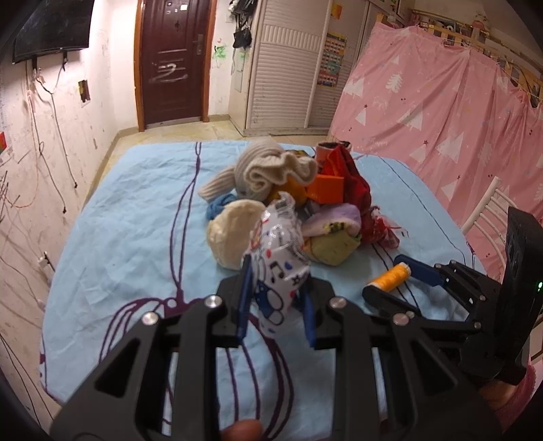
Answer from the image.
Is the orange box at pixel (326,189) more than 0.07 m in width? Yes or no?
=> no
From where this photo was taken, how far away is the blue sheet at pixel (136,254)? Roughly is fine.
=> I'd estimate 0.16 m.
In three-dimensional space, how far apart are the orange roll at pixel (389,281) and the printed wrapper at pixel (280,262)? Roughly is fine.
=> Somewhere around 0.13 m.
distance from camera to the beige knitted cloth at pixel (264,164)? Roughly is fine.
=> I'd estimate 0.17 m.
